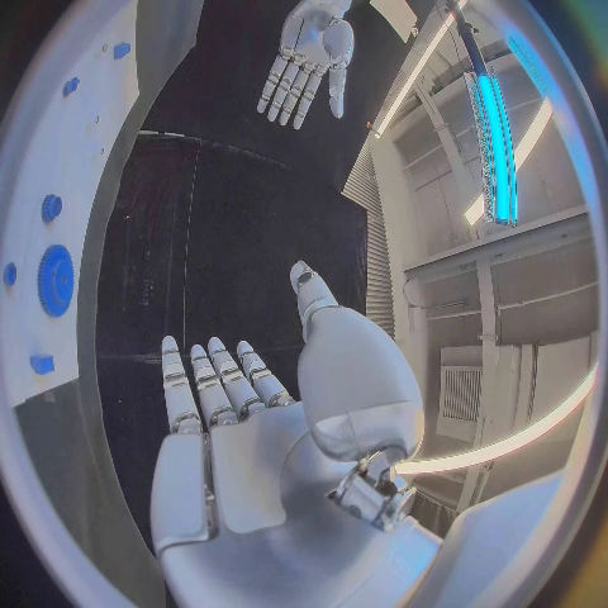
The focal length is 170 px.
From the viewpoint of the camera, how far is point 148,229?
52.8 cm

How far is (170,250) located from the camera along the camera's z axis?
60.6 cm

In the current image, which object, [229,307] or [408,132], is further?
[408,132]

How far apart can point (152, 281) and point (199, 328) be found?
0.887 ft

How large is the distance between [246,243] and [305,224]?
1.155 feet

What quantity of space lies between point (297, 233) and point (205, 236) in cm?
46.7

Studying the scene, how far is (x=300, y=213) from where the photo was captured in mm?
908

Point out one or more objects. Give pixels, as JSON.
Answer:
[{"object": "board", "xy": [77, 171]}]

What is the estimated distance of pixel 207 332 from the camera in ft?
2.301

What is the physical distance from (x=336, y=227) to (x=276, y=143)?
541 millimetres

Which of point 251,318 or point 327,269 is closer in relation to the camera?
point 251,318

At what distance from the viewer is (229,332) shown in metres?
0.749

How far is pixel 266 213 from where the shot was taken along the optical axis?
0.810 metres

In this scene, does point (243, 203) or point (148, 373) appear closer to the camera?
point (148, 373)

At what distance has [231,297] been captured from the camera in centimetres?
75.0

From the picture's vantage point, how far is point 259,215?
2.601 ft

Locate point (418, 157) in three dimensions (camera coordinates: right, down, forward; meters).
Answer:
(1.939, -1.887, 1.972)

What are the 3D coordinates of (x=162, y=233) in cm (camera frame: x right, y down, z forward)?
(-58.3, -24.0, 57.4)
